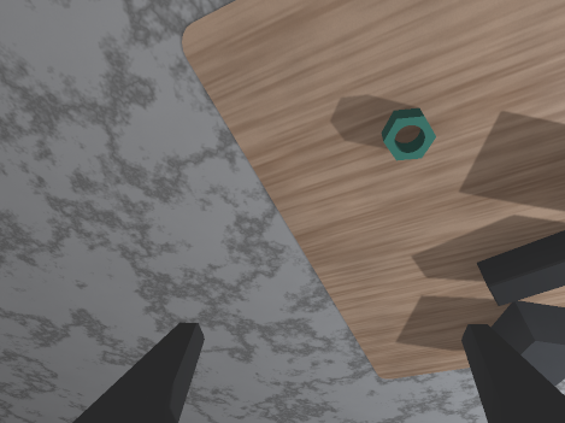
Distance from the claw tips to the nut is estimated at 0.12 meters.
Projected onto the approach axis, the distance from the fingertips to the block at (542, 265) comes to 0.09 meters.
When the block at (547, 338) and point (245, 31) are compared by distance to the fingertips, the closer is point (245, 31).
In the pointing direction, the distance still to close between the jaws and point (354, 30) is 0.12 meters.
With the gripper as reference, point (354, 30) sits to the right.
To grasp the block at (542, 265), the jaws have to slide right.
